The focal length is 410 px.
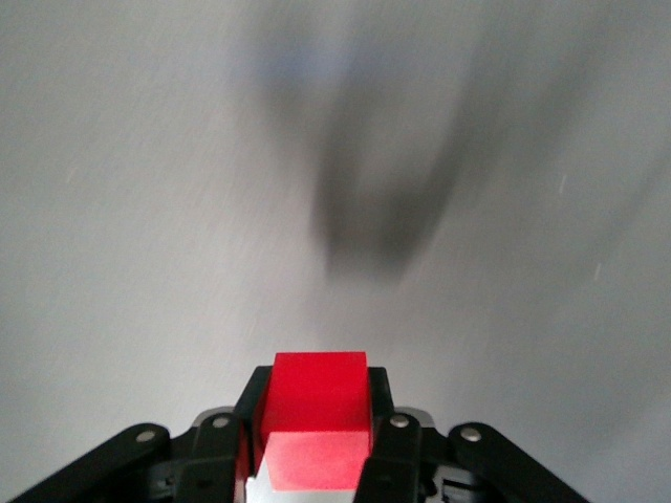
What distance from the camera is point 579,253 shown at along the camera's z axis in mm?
178

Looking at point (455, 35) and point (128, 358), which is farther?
point (128, 358)

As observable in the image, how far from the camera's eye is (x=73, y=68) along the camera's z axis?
0.451 feet

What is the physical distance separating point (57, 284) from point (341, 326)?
0.440 feet

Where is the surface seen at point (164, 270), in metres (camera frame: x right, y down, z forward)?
(-0.079, 0.008, 0.183)

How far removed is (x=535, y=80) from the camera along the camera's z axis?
14.1cm

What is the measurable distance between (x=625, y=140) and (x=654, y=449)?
0.689 feet

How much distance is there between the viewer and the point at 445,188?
16.2cm

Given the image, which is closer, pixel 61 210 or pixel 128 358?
pixel 61 210

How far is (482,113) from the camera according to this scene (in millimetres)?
147

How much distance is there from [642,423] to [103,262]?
1.001 ft

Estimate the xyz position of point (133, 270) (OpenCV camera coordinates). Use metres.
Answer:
(-0.092, 0.008, 0.183)

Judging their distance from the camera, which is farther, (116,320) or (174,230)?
(116,320)

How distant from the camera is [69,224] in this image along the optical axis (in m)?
0.169

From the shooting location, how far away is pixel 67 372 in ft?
0.713

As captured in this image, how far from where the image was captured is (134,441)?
10.6 centimetres

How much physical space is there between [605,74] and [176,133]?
154 millimetres

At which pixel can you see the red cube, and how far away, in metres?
(314, 416), 0.123 metres
